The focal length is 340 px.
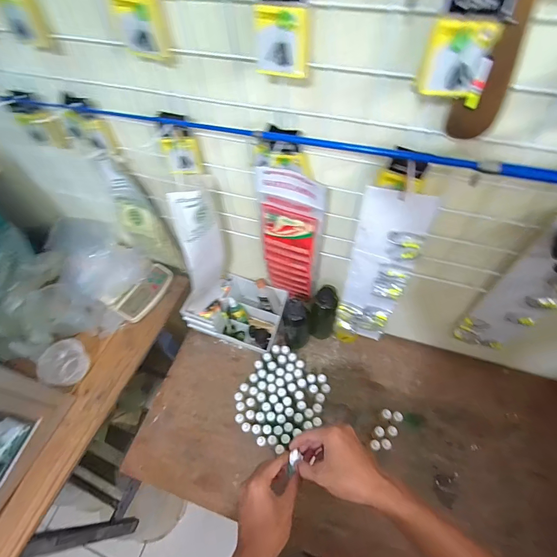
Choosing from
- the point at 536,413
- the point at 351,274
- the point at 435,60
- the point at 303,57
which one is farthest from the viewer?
the point at 536,413

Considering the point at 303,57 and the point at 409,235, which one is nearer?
the point at 303,57

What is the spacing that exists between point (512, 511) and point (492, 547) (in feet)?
0.27

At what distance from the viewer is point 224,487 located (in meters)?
0.71

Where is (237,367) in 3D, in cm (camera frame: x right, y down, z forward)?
(-10.1, 21.9, 84.1)

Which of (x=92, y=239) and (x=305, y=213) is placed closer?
(x=305, y=213)

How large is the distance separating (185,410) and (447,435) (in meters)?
0.59

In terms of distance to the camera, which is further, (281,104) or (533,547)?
(533,547)

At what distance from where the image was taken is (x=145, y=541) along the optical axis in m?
1.23

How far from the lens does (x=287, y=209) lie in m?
0.57

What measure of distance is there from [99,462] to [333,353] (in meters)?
0.82

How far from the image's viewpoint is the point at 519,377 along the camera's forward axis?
777 mm

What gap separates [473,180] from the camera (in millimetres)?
411

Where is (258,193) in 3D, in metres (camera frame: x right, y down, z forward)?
(-0.033, -0.141, 0.567)

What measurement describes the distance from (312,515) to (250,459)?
163 mm

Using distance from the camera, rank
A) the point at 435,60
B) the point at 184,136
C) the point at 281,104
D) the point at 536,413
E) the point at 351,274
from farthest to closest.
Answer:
1. the point at 536,413
2. the point at 351,274
3. the point at 184,136
4. the point at 281,104
5. the point at 435,60

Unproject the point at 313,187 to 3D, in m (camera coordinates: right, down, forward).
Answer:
(0.052, -0.137, 0.515)

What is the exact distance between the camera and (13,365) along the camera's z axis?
77.5cm

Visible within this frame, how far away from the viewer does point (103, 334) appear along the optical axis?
817 millimetres

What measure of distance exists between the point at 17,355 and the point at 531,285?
103.3 cm

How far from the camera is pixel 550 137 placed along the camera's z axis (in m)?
0.38

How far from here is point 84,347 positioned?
78.5cm

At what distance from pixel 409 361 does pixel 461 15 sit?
705 millimetres
